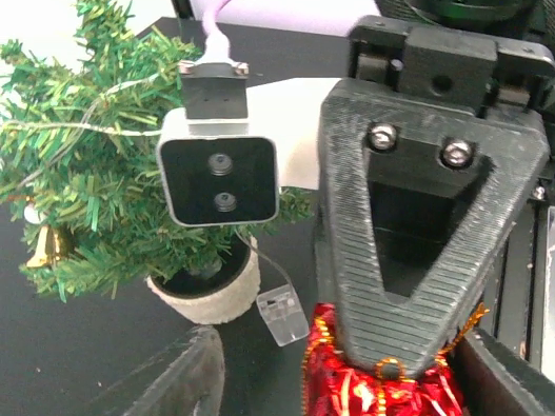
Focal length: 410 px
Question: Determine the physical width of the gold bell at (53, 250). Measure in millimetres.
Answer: approx. 20 millimetres

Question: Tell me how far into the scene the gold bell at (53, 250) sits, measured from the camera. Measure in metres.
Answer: approx. 0.276 metres

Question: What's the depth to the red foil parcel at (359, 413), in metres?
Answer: approx. 0.073 metres

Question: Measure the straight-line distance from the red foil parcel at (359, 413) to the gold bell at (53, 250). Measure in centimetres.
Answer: approx. 28.2 centimetres

